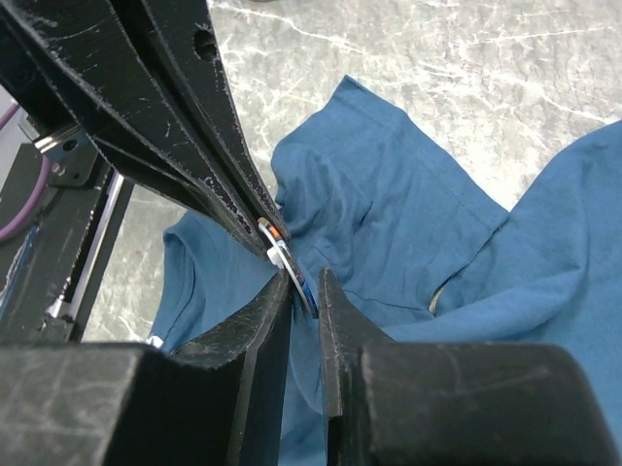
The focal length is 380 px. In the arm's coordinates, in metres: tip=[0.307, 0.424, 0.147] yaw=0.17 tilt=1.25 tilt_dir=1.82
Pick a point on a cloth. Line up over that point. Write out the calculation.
Cloth: at (381, 209)
Where the gripper would land: (350, 321)
Offset right in the image ≈ 0.025 m
Offset up in the image ≈ 0.081 m
Image right, in the arm's axes = (cos(yaw), sin(yaw)) = (cos(0.17), sin(0.17)) = (0.986, 0.169)
Image up, in the arm's axes = (-sin(yaw), cos(yaw)) = (-0.169, 0.986)
Move = offset right × image right + offset up × image up = 0.025 × (0.986, 0.169) + 0.081 × (-0.169, 0.986) = (0.011, 0.084) m
New position = tip + move = (0.307, 0.424) + (0.011, 0.084) = (0.318, 0.508) m
Distance to move = √(0.011² + 0.084²) = 0.085 m
Lined up already (within 0.02 m)? 0.085 ≥ 0.02, so no
